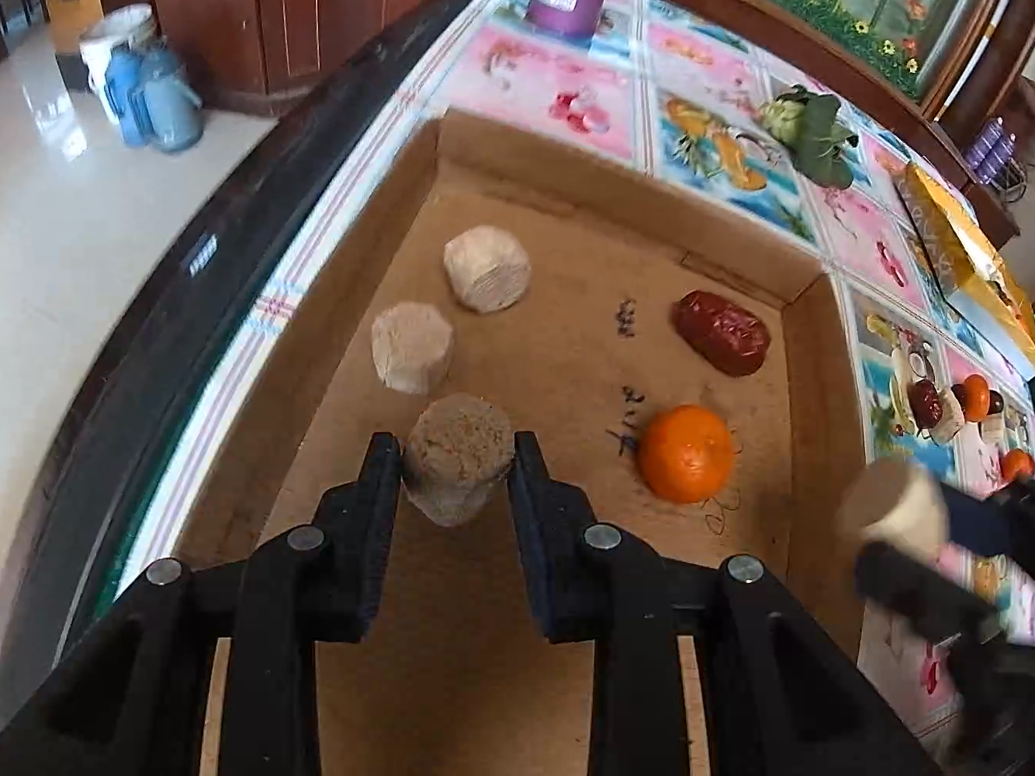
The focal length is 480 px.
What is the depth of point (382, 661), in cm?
11.1
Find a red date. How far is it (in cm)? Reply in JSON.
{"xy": [721, 332], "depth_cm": 17.0}
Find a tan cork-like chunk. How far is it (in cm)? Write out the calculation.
Position in the image: (458, 468)
Edge pixels: (410, 431), (497, 484)
Size in pixels = √((497 - 410)² + (484 - 431)²) = 102 px
Physical size ≈ 2.4 cm
Distance from the camera = focal length · physical size / size in pixels = 480 · 2.4 / 102 = 11.3 cm
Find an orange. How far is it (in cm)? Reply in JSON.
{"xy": [686, 452], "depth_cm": 13.2}
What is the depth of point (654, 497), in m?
0.147
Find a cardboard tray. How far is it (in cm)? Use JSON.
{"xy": [534, 691], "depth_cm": 11.0}
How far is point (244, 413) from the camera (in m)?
0.117
